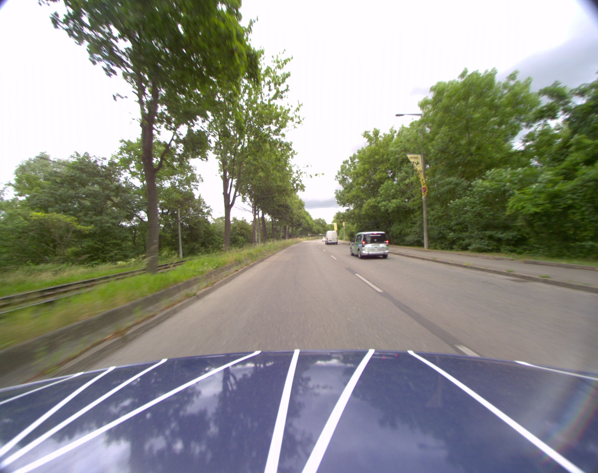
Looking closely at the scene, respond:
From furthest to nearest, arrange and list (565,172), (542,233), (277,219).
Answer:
(277,219) > (542,233) > (565,172)

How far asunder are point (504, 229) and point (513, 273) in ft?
20.8

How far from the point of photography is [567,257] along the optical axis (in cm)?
925

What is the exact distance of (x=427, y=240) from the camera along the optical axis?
17798 millimetres

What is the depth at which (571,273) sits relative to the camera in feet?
23.8

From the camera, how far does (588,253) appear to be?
8870mm

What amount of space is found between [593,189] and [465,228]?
24.8 feet

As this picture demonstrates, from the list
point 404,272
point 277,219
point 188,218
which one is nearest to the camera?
point 404,272

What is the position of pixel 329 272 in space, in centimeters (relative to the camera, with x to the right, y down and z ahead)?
(133, 159, 976)

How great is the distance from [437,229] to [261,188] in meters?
15.7

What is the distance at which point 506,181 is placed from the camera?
11.2 meters

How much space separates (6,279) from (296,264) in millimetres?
16073

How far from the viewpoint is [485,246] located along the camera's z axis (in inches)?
496

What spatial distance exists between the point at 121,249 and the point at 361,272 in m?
23.8

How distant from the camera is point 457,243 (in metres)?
15.2

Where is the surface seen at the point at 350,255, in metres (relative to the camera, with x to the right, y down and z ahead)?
(4.10, 1.49, 17.54)

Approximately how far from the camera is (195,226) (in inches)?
1339

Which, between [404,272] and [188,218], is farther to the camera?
[188,218]

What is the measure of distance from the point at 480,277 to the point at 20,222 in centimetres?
2472

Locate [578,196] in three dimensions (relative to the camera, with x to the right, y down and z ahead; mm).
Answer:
(10675, -1520, 8530)

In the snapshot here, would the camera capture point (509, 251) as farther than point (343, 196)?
No

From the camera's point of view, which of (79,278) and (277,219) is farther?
(277,219)

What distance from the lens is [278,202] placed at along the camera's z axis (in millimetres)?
24798
